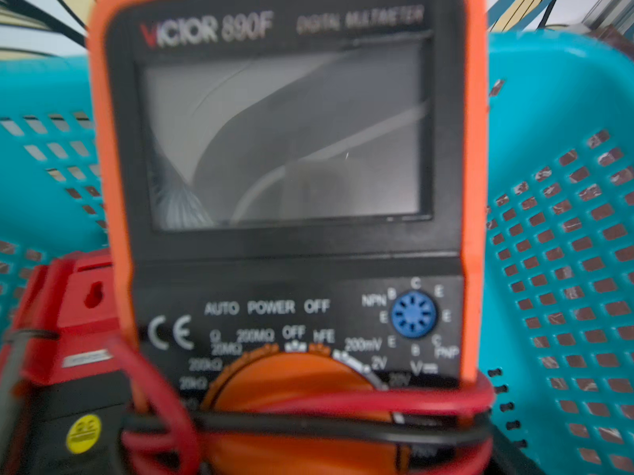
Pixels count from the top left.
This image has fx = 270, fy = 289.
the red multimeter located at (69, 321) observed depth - 12.1 centimeters
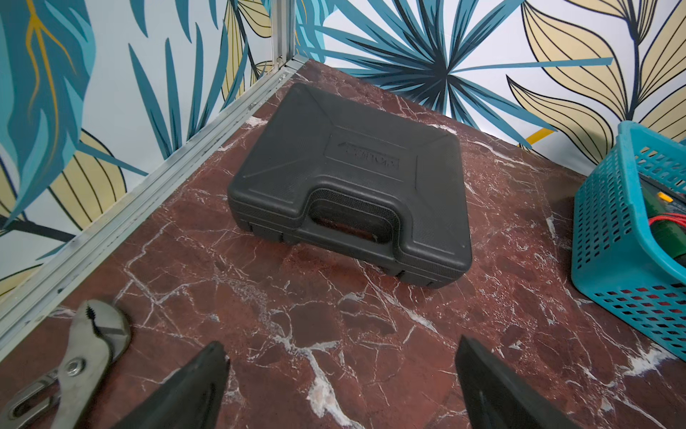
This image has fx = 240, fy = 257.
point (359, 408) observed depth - 19.6 centimeters
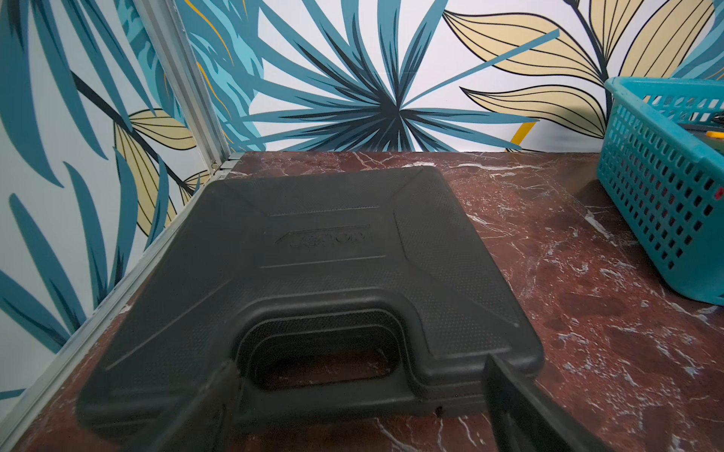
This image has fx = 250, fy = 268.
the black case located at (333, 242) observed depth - 18.0 centimeters
